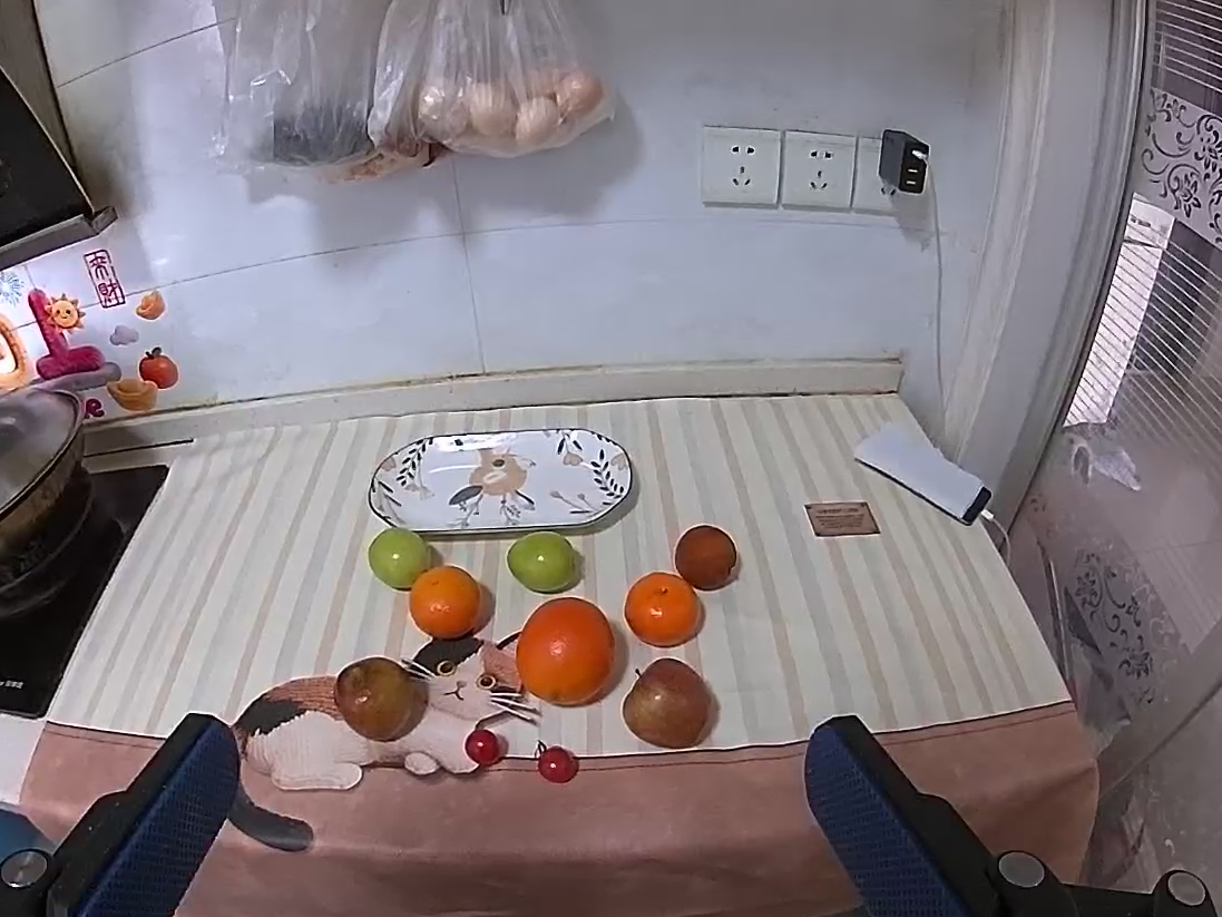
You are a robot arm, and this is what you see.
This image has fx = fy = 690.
quick q: the oval patterned plate located at (558, 478) or the brown fruit located at (670, 704), which is smaller in real life?

the brown fruit

quick one: does the oval patterned plate located at (558, 478) move right or left to get to the white power bank?

right

Along the horizontal axis of the image, is the brown fruit located at (670, 704) left or right of the white power bank?

left

To reach the oval patterned plate located at (558, 478) in this image, which way should the brown fruit located at (670, 704) go vertically?

up

For the white power bank to reach the brown fruit located at (670, 704), which vertical direction in the image does it need to move?

down

Does the white power bank lie farther from the camera than the brown fruit located at (670, 704), or closer to it?

farther

